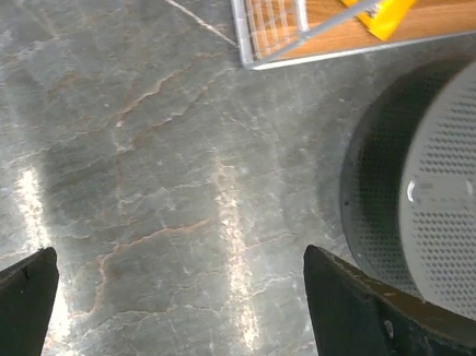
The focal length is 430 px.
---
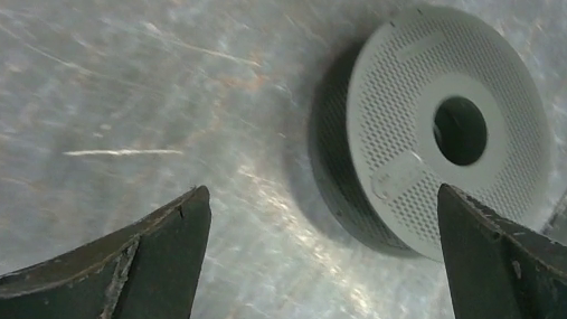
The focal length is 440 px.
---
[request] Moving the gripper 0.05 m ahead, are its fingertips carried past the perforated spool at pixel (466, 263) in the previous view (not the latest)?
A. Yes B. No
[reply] B. No
